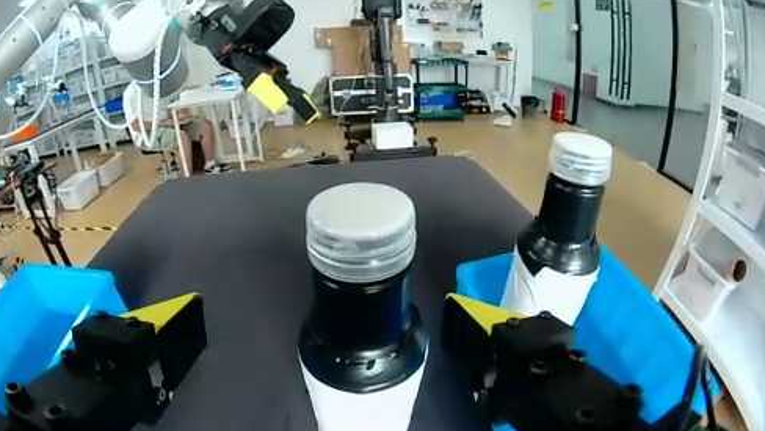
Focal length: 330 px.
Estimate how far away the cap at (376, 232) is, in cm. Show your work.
Actual size ≈ 3.6 cm
Opposite edges: (308, 232), (414, 232)
Size in the image = 414 - 308 = 106 px
Distance = focal length · actual size / size in the image = 330 · 3.6 / 106 = 11.2 cm
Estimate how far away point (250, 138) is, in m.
2.985
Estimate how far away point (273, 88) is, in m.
0.335
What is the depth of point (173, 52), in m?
0.465
